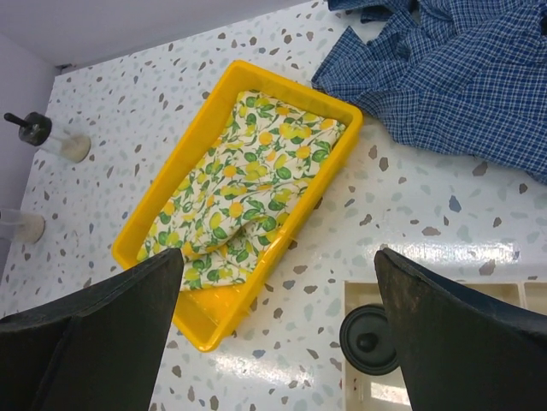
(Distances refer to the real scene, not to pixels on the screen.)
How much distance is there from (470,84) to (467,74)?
0.038ft

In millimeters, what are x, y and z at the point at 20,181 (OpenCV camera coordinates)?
(-616, -70, 789)

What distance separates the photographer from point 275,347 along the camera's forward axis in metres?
0.46

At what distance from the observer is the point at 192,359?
499mm

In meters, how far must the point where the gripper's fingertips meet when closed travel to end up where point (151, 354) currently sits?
0.06

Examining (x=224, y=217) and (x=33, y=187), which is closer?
(x=224, y=217)

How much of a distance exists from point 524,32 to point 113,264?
66.9 centimetres

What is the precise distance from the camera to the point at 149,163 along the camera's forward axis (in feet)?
2.09

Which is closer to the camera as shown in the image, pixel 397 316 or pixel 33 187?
pixel 397 316

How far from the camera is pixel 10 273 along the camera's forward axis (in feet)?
2.38

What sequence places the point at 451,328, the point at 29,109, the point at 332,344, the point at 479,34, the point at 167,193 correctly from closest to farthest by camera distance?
the point at 451,328, the point at 479,34, the point at 332,344, the point at 167,193, the point at 29,109

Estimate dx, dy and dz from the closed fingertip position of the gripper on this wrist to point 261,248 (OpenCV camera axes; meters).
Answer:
(-0.025, 0.033, 0.306)

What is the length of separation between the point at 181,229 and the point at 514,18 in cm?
47.9

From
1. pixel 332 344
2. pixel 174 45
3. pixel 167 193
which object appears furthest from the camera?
pixel 174 45

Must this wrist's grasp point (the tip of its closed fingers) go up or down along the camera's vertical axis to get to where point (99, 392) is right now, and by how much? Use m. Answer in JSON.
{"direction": "down", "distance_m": 0.027}

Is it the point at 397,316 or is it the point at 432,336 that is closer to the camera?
the point at 432,336

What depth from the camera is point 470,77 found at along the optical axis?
1.162ft

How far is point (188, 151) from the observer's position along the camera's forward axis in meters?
0.54

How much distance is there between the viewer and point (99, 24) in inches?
28.28

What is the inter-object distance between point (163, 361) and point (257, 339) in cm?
16.8

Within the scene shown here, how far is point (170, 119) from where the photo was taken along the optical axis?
0.64 meters

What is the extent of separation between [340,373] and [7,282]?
0.73 metres

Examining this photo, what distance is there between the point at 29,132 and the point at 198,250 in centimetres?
43.6

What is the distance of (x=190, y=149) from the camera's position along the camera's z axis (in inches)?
21.29

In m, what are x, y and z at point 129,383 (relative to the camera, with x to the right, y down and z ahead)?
(-0.044, 0.050, 0.097)

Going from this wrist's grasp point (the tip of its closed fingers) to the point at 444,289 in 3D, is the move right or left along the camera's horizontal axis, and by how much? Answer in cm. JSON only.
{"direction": "right", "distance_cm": 4.7}

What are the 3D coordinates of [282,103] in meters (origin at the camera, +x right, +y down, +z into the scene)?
(0.003, -0.171, 0.535)
